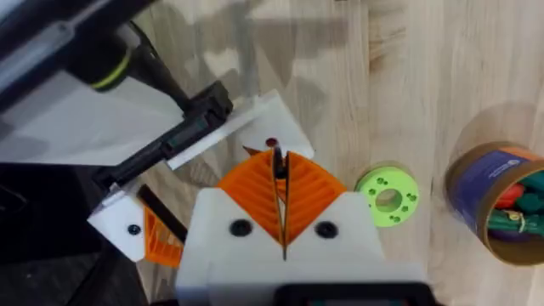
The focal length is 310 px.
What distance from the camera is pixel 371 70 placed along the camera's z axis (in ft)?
1.278

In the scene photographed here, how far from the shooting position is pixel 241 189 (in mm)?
167

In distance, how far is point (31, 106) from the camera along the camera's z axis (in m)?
0.108

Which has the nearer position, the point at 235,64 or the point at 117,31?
the point at 117,31

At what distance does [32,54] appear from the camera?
78mm

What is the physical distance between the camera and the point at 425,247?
48.9 cm

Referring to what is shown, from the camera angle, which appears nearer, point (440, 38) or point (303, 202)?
point (303, 202)

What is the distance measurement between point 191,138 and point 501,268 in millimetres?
569

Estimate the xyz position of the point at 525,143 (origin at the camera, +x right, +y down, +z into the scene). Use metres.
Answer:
(0.352, -0.007, 0.438)

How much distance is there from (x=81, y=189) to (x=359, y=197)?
1.481 meters

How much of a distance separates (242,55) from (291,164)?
0.234m

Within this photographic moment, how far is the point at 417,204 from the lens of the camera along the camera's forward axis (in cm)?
46.0

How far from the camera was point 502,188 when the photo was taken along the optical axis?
0.348m

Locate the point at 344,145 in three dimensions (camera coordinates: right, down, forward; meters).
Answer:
(0.093, -0.004, 0.422)

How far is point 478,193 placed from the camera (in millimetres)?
376

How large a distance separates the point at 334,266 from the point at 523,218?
0.396 m

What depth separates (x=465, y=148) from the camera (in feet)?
1.426

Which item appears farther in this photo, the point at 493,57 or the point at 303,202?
the point at 493,57

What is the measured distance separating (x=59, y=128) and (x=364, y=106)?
346 millimetres

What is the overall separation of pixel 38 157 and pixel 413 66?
39.1 cm

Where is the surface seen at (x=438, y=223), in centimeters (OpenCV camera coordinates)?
(24.7, 11.4, 47.5)

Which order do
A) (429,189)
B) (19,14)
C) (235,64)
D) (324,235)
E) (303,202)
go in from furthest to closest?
(429,189) → (235,64) → (303,202) → (324,235) → (19,14)

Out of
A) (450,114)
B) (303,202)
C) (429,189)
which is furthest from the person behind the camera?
(429,189)
